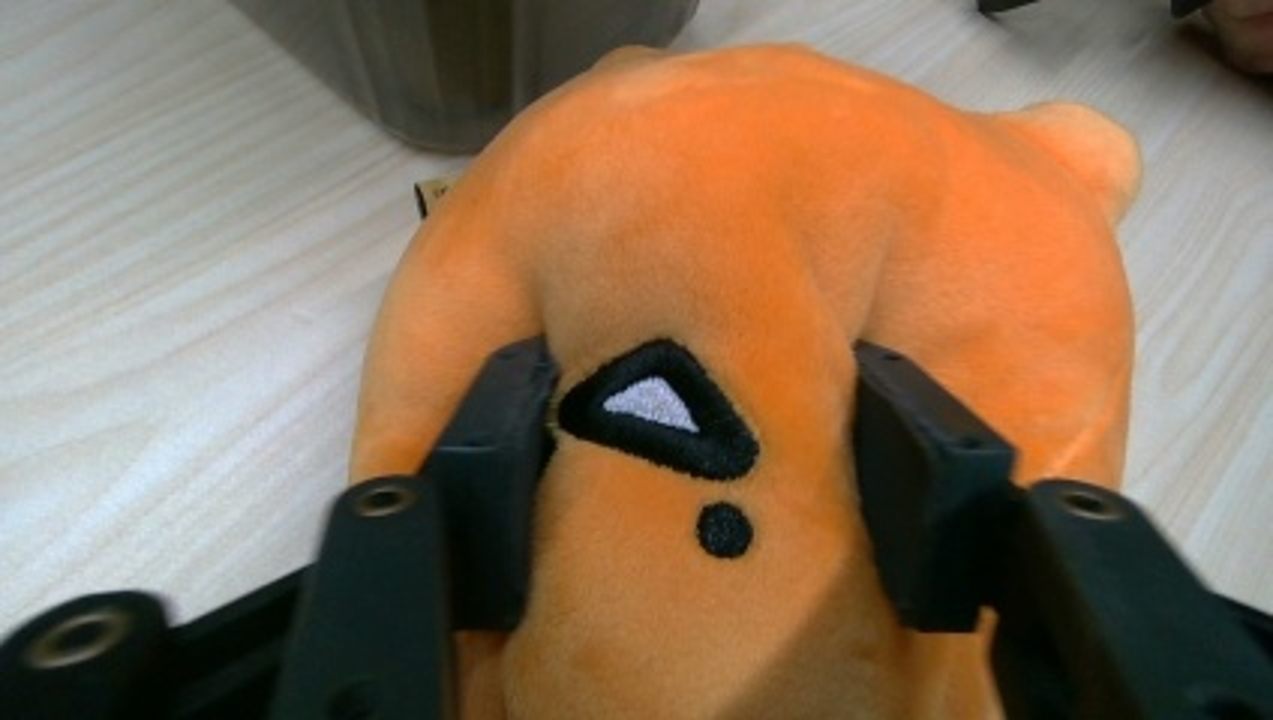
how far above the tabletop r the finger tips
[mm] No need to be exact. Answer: The drop is 52 mm.
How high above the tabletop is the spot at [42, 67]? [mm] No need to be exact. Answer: Its height is 0 mm.
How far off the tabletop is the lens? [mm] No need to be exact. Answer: The camera is at 154 mm.
